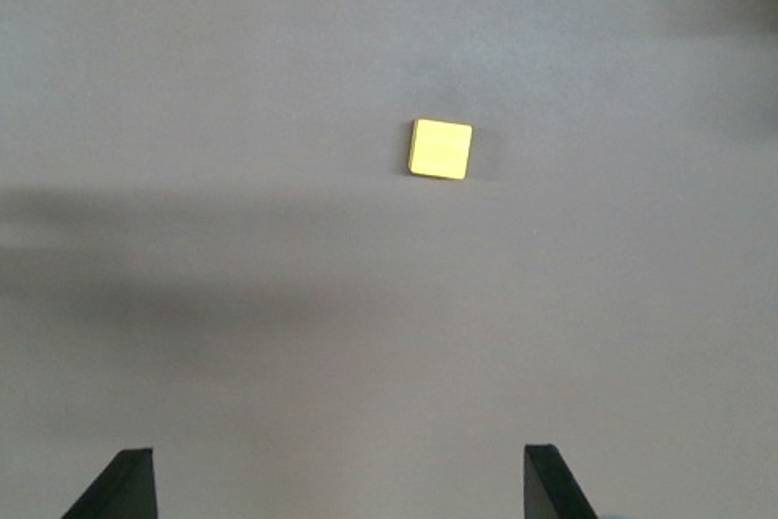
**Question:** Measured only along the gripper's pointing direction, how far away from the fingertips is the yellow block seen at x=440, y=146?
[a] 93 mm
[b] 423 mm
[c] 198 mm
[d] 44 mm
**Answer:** b

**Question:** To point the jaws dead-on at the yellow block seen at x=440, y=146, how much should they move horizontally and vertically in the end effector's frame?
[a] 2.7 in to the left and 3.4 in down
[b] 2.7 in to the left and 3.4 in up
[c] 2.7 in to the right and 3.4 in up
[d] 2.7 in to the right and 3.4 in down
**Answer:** c

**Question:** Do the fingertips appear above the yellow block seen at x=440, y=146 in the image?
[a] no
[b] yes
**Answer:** a

